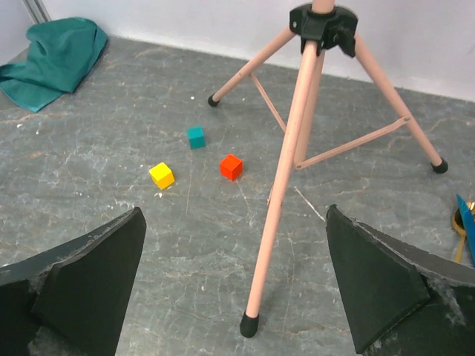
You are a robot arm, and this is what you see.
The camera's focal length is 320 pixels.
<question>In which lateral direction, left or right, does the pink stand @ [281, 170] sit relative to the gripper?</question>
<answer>Right.</answer>
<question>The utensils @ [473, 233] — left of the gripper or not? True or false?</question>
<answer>False.</answer>
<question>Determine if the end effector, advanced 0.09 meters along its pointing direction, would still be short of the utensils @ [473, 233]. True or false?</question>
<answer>True.</answer>
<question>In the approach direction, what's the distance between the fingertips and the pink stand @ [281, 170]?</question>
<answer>5 inches.</answer>
